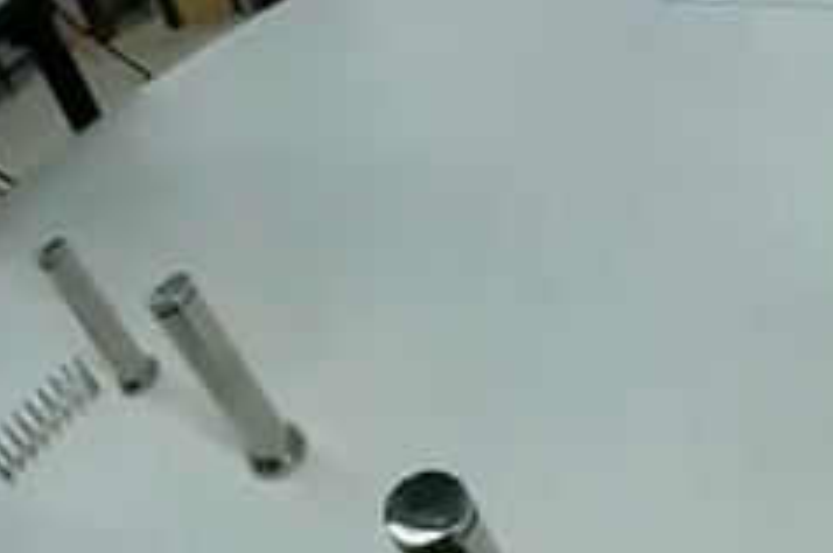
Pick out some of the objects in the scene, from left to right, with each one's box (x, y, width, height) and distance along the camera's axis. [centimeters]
1. metal pin: [38, 238, 120, 158]; 22.4 cm
2. metal pin: [150, 273, 158, 207]; 18.2 cm

